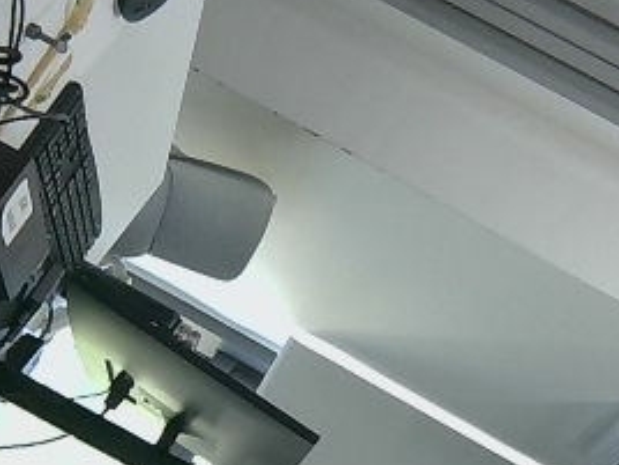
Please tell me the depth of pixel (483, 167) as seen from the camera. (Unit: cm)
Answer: About 255.4 centimeters from the camera.
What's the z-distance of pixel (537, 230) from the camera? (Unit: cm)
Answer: 249.7 centimeters or so.
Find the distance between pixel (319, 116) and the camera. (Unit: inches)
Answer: 99.4 inches or so.
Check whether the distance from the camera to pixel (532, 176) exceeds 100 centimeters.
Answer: Yes
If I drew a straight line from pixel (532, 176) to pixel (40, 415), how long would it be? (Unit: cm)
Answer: ~156.1 centimeters
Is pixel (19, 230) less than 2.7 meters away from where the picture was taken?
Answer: Yes
